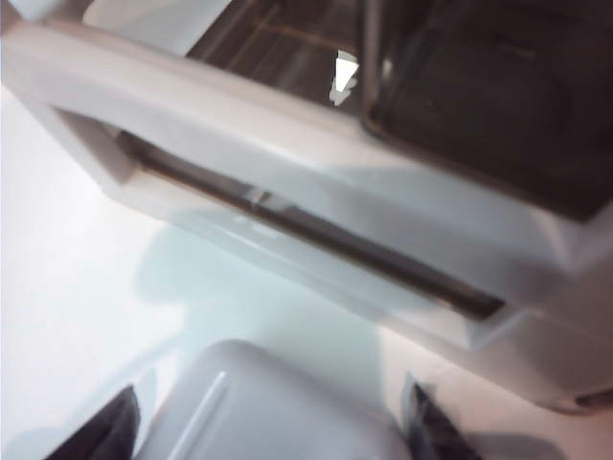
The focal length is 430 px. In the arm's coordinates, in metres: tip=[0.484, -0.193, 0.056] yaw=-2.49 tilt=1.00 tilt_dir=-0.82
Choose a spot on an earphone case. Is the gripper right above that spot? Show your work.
Earphone case: pixel (278, 407)
Going straight down, the gripper lands at: (285, 412)
Error right in the image ≈ -0.002 m
Error up in the image ≈ 0.000 m
Image right, in the arm's axes = (cos(yaw), sin(yaw)) = (cos(-2.49), sin(-2.49)) = (-0.795, -0.606)
Image up, in the arm's axes = (-sin(yaw), cos(yaw)) = (0.606, -0.795)
Move = error right × image right + error up × image up = -0.002 × (-0.795, -0.606) + 0.000 × (0.606, -0.795) = (0.002, 0.001) m
New position = tip + move = (0.484, -0.193) + (0.002, 0.001) = (0.486, -0.192) m
Length of the move = √(0.002² + 0.001²) = 0.002 m
Lined up (within 0.02 m)? 0.002 < 0.02, so yes
